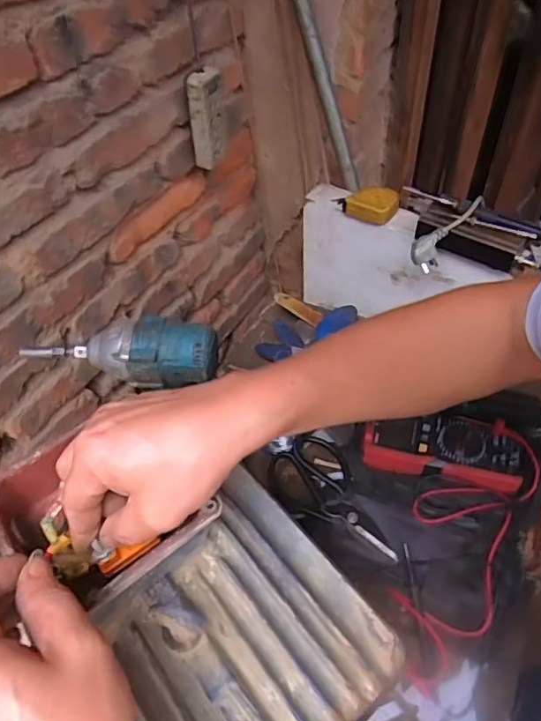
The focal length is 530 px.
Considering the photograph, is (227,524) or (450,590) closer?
(227,524)

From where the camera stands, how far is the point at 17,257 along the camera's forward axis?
0.64 m

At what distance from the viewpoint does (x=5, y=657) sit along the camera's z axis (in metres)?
0.22

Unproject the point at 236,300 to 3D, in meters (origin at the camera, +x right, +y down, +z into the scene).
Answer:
(-0.072, -0.129, 1.138)

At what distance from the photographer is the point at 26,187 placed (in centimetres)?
60.8

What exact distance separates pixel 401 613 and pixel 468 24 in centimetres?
96.8

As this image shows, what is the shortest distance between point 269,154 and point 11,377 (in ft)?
1.96

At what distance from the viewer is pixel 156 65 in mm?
714

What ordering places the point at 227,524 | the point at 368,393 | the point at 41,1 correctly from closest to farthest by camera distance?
the point at 368,393
the point at 227,524
the point at 41,1

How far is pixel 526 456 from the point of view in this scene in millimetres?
605

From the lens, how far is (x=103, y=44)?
0.63 m

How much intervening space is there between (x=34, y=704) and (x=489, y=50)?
113.8 centimetres

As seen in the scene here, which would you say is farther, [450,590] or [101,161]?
[101,161]

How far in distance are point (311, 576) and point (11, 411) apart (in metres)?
0.50

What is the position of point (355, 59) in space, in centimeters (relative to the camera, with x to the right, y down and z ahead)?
(13.3, -47.1, 81.4)

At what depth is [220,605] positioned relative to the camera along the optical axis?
359 millimetres

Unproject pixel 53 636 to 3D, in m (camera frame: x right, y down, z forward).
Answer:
(-0.093, 0.119, 0.239)

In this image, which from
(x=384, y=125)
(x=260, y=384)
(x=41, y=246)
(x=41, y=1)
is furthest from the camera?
(x=384, y=125)

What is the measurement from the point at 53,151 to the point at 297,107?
0.45 meters

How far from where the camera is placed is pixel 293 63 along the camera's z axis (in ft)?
2.80

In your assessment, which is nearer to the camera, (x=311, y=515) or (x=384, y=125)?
(x=311, y=515)

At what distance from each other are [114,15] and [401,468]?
0.63m

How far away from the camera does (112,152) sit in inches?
27.62
